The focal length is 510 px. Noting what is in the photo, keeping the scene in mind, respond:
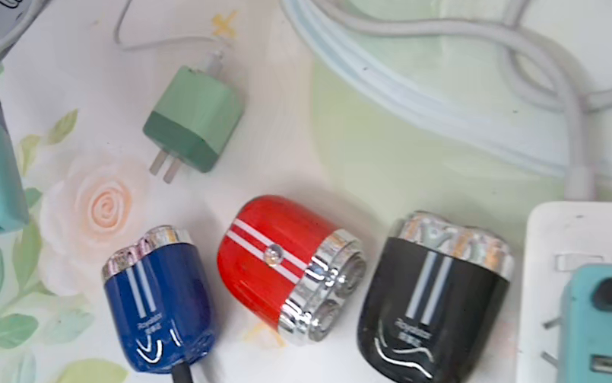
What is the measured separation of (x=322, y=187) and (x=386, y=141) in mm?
41

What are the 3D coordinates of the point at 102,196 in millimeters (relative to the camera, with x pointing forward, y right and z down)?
(341, -135, 6)

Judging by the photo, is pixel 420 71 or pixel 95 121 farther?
pixel 95 121

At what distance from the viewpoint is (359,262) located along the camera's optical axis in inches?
9.53

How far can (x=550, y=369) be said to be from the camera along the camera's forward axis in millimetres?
190

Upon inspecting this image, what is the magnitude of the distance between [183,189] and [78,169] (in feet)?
0.297

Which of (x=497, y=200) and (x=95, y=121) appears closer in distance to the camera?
(x=497, y=200)

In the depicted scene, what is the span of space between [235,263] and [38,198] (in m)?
0.189

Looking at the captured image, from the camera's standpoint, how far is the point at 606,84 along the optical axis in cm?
24.8

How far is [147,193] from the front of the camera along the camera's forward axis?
32.8cm

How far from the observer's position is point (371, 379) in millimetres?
237

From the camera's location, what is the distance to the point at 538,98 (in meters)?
0.255

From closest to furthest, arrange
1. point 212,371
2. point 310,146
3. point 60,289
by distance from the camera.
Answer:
1. point 212,371
2. point 310,146
3. point 60,289

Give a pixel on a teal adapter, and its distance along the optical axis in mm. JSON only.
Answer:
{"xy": [609, 337], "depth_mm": 148}

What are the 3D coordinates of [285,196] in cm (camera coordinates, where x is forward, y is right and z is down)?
(29.0, -1.2, 0.5)

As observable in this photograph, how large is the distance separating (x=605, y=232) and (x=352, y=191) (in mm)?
120

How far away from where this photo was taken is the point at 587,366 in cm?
14.9

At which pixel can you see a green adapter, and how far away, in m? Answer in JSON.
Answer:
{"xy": [194, 131], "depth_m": 0.299}

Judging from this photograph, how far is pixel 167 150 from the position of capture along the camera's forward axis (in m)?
0.318
